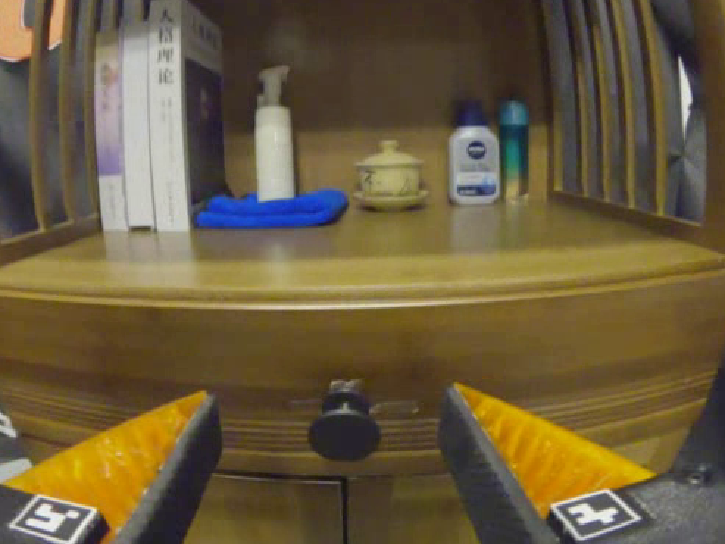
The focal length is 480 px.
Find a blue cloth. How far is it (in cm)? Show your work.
Pixel: (313, 208)
Edge pixels: (195, 215), (346, 206)
Apparent size = √((346 - 195)² + (215 - 206)²) = 151 px
Real size ≈ 16.6 cm
Depth = focal length × real size / apparent size = 480 × 16.6 / 151 = 52.8 cm
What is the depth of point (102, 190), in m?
0.500
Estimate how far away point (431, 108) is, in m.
0.664
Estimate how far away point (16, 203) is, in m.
1.029
